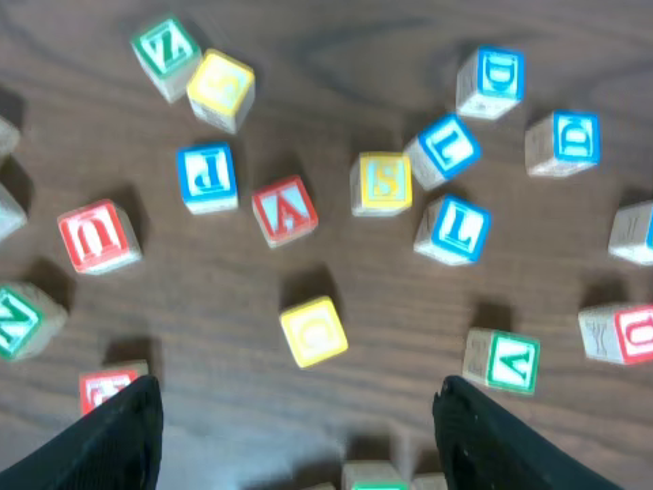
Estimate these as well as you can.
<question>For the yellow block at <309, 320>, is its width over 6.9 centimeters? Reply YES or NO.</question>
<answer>NO</answer>
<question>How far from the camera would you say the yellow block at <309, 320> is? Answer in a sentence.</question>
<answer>From the lens, the yellow block at <309, 320> is about 24.2 centimeters away.</answer>
